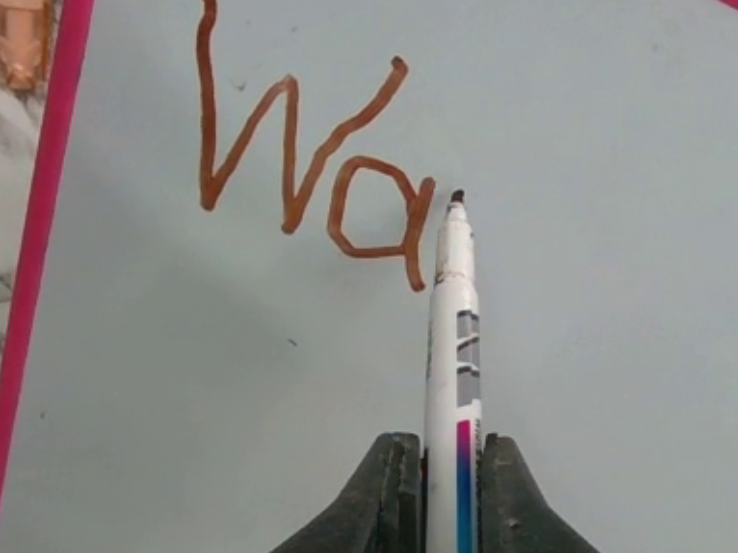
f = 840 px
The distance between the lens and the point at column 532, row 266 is 211 millimetres.
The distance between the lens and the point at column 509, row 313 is 218 millimetres.
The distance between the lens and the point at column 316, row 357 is 228 millimetres.
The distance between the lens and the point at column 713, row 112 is 189 millimetres.
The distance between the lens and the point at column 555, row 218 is 204 millimetres.
